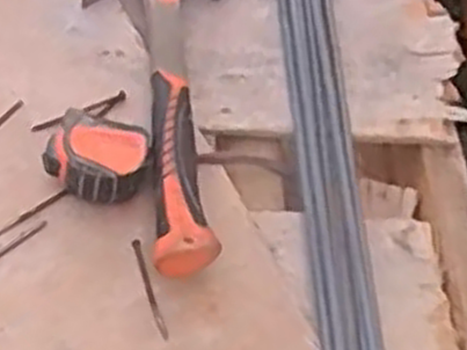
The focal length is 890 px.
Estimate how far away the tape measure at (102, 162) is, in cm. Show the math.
Edges: (45, 147), (145, 177)
True size ≈ 7.3 cm
Size in pixels = √((145 − 45)² + (177 − 147)²) = 104 px
Depth = focal length × true size ÷ size in pixels = 890 × 7.3 ÷ 104 = 62.5 cm
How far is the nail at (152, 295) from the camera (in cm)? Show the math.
Edges: (134, 239), (165, 340)
True size ≈ 6.9 cm
Size in pixels = √((165 − 134)² + (340 − 239)²) = 106 px
Depth = focal length × true size ÷ size in pixels = 890 × 6.9 ÷ 106 = 57.9 cm
